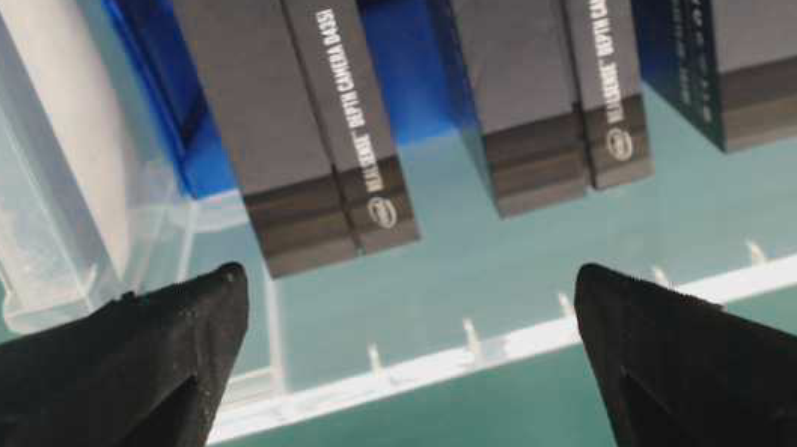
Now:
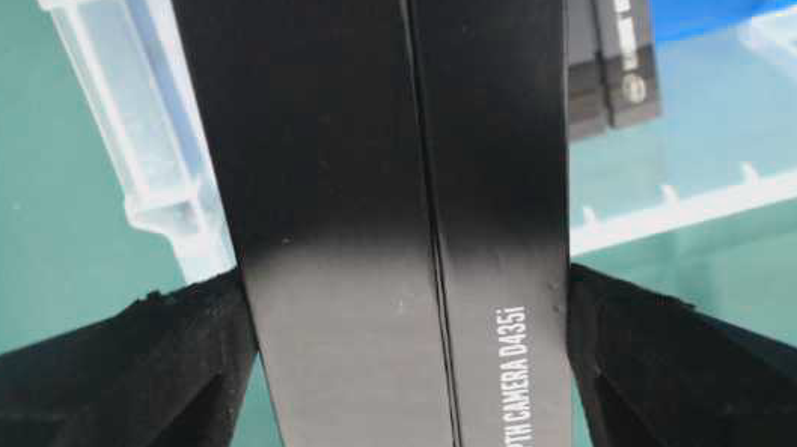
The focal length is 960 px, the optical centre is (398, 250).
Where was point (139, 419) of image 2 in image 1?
on the gripper
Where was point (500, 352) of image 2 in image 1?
out of view
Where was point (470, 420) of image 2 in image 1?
out of view
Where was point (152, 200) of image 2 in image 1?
[32, 301]
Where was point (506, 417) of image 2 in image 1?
out of view
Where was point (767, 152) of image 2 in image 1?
[776, 228]
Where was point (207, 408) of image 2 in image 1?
on the gripper
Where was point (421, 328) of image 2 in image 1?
out of view
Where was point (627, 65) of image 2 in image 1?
[610, 122]
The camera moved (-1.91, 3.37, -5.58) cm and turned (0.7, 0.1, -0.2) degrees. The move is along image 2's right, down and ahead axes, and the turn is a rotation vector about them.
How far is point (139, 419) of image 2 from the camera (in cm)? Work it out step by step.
Same point in image 1: it moves with the camera, so can't triangulate
Estimated depth ≈ 11.3 cm
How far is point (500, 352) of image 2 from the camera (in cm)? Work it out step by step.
Same point in image 1: out of view, so can't triangulate
Estimated depth ≈ 16.0 cm
